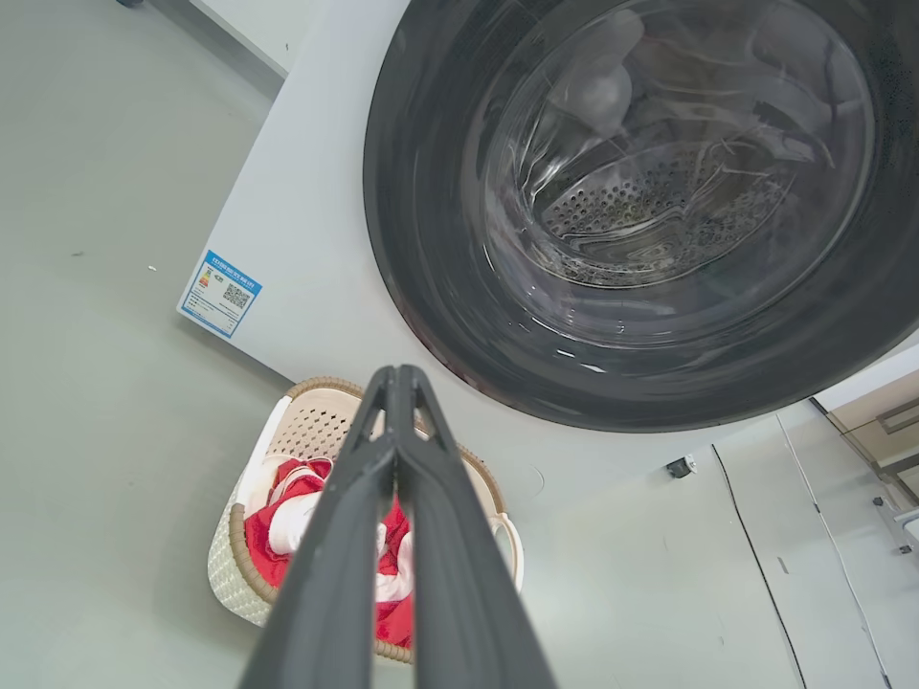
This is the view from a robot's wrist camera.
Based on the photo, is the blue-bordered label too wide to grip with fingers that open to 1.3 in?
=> yes
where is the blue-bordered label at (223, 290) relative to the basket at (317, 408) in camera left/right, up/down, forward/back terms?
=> left by 4.7 in, then up by 5.4 in, then forward by 1.7 in
